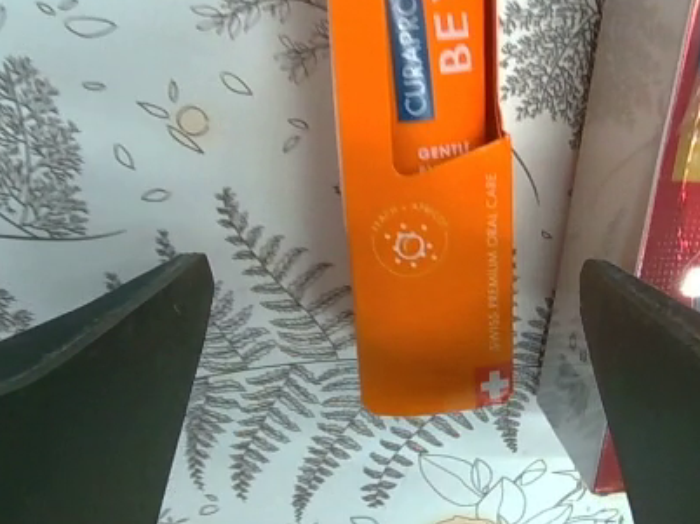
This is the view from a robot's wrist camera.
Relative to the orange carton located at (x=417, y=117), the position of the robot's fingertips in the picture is lower.
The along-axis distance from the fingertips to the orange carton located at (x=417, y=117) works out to 2.3 cm.
